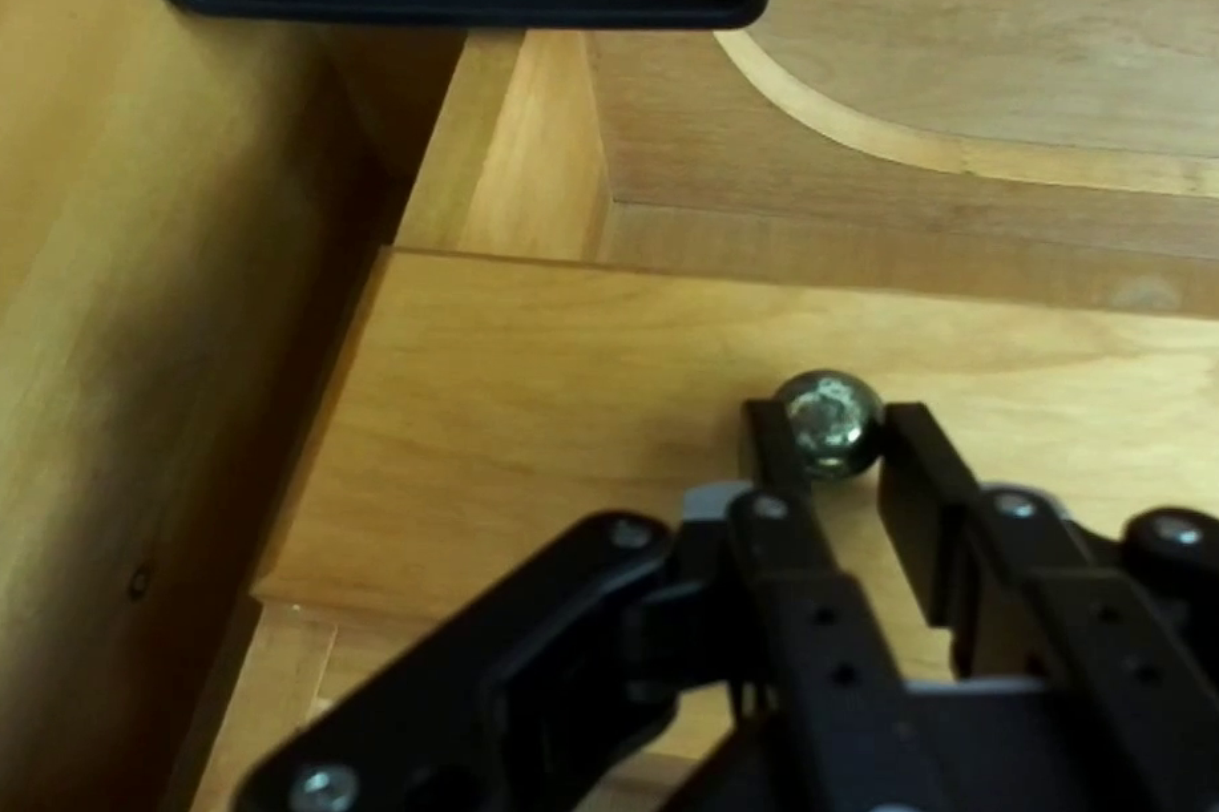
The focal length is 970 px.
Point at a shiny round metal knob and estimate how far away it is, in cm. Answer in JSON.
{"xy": [830, 400], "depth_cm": 17.1}
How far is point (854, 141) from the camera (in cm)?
36.9
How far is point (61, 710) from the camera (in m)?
0.270
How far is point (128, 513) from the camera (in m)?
0.288
